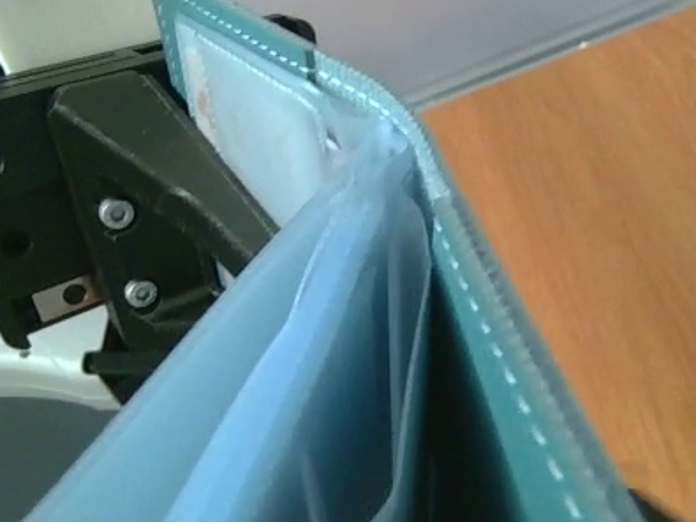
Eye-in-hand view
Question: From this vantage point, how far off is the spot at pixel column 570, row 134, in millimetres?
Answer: roughly 524 mm

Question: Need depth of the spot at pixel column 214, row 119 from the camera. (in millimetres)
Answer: roughly 133 mm

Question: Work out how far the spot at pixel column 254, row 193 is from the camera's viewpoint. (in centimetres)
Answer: roughly 12.9 cm

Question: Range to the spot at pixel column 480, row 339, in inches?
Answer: roughly 2.7 in

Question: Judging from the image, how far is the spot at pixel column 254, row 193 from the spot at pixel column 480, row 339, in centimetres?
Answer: roughly 7.0 cm

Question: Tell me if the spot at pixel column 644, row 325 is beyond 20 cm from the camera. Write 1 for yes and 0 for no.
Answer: 1

